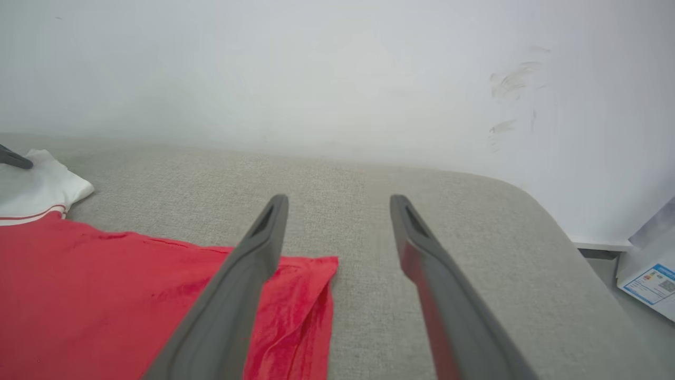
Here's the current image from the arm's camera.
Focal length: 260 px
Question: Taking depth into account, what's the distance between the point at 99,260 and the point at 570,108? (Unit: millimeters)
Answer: approximately 739 mm

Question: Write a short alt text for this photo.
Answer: Gripper above cloth on a grey surface

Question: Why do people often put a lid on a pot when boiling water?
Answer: A lid keeps the heat in, so the water boils faster.

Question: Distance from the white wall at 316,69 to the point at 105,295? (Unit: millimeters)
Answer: approximately 431 mm

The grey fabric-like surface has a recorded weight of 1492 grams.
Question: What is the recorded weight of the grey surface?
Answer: 1492 grams

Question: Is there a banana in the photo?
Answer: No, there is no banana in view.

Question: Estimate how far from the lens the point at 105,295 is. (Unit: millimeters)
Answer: approximately 198 mm

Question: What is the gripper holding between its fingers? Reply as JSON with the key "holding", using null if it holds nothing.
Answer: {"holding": null}

